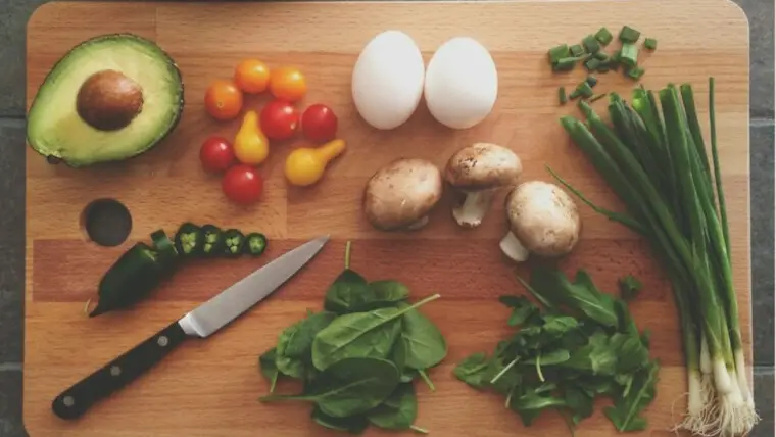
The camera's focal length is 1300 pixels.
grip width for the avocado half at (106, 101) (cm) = 7
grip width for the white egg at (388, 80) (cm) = 4
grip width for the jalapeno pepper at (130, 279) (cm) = 3
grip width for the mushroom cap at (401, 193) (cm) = 4
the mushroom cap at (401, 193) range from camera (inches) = 30
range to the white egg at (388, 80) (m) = 0.76
